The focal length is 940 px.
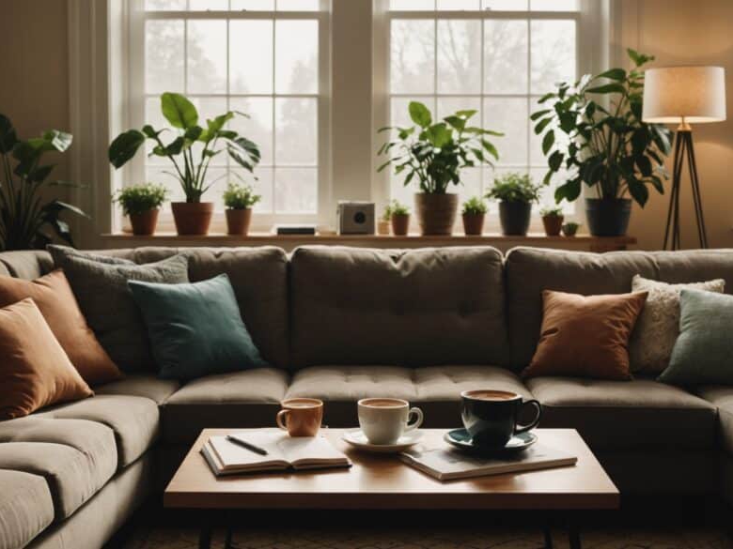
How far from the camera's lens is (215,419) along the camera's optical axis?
2.98 m

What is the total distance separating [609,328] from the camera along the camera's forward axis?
130 inches

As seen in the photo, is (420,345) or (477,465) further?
(420,345)

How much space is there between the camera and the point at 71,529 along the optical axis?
2277 millimetres

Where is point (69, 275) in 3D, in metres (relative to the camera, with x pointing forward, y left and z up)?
(3.41, 1.08, 0.00)

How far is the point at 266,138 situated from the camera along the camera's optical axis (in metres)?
5.02

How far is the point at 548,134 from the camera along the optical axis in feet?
15.3

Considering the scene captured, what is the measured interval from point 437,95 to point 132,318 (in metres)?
2.29

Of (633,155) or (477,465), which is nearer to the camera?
(477,465)

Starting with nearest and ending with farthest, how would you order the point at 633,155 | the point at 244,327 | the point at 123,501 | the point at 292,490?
the point at 292,490 < the point at 123,501 < the point at 244,327 < the point at 633,155

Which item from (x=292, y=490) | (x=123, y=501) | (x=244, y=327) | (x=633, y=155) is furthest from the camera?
(x=633, y=155)

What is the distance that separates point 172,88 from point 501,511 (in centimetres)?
299

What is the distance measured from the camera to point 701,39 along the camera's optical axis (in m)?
4.76

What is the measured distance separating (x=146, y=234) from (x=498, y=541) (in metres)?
2.57

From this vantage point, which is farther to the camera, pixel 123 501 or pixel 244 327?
pixel 244 327

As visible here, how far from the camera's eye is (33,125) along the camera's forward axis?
480 cm

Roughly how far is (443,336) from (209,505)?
5.90 feet

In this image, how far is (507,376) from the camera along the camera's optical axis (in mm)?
3361

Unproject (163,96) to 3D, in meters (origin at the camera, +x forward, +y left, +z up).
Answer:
(4.61, 0.99, 0.87)

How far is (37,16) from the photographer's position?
4.78m

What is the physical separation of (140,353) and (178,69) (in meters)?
2.13

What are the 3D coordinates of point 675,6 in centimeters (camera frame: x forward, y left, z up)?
(476, -157, 137)

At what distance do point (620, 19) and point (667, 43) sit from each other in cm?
27
